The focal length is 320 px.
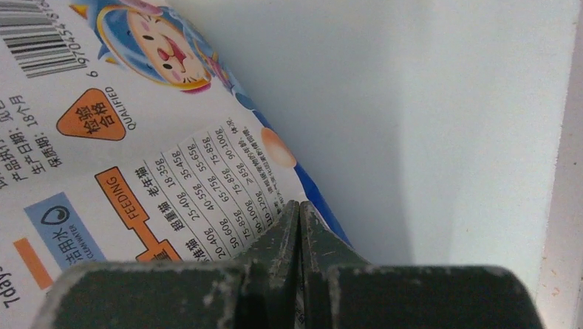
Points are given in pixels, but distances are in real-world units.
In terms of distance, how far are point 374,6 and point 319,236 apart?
0.447 ft

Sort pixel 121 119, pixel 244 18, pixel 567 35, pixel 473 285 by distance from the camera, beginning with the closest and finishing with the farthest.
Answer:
pixel 473 285 < pixel 121 119 < pixel 567 35 < pixel 244 18

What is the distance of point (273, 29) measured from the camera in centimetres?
19.4

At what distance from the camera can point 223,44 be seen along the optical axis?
20.8 cm

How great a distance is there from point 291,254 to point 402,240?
0.420 feet

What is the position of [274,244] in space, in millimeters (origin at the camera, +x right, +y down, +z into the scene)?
(-5, 23, 91)

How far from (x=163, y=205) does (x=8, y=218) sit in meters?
0.041

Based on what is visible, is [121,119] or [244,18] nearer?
[121,119]

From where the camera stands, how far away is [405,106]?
0.577ft

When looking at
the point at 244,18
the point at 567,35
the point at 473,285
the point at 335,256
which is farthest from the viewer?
the point at 244,18

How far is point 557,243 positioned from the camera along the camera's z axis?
16.3 cm

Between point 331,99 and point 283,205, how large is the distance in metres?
0.081

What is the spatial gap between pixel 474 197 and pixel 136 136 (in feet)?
0.554

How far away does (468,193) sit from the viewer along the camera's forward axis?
17.3cm

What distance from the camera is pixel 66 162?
0.103 metres

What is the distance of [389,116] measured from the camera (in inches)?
7.09

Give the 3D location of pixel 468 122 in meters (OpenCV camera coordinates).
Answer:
(0.094, -0.022, 0.166)

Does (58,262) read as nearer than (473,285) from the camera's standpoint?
No

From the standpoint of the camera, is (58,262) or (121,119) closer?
(58,262)

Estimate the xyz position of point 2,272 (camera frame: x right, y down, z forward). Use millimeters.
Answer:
(-79, 29, 87)

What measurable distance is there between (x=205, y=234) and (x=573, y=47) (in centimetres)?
18.4

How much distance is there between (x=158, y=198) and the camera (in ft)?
0.365

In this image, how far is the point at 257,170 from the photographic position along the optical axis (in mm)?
136
